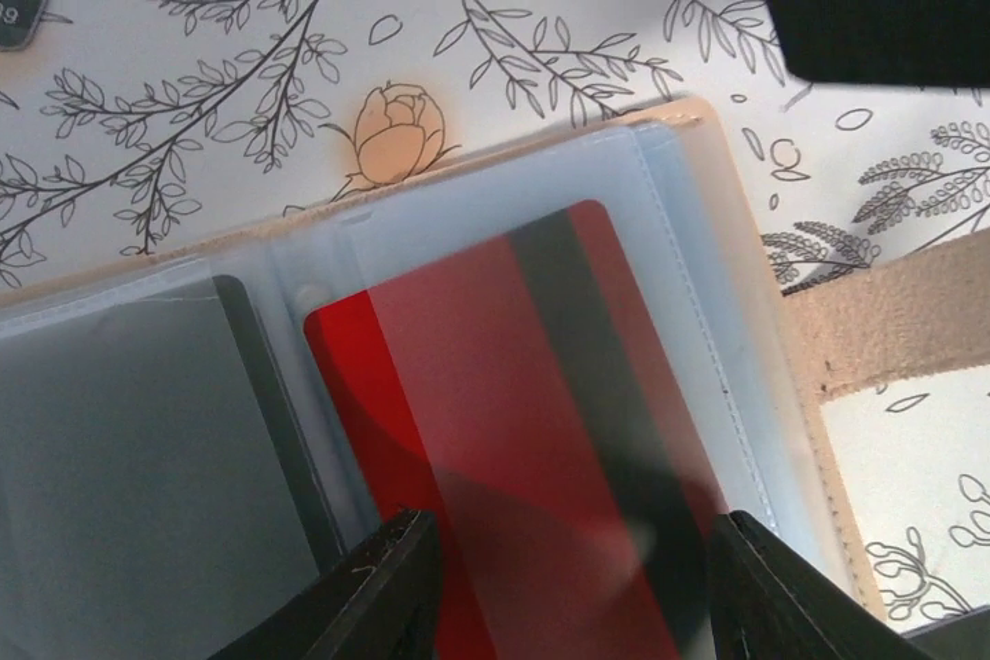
Determine if the end effector, advanced 90 millimeters along its pointing direction, would still be short of the black VIP card near (11, 40). Write 1 for yes and 0 for no.
=> 0
If I'm the end effector, what's the offset to the red credit card near (501, 381) from my fingertips? A rough figure will do.
=> Left by 13 millimeters / up by 23 millimeters / forward by 13 millimeters.
Right or left: which way to slide the gripper toward the black VIP card near (11, 40)?
=> Left.
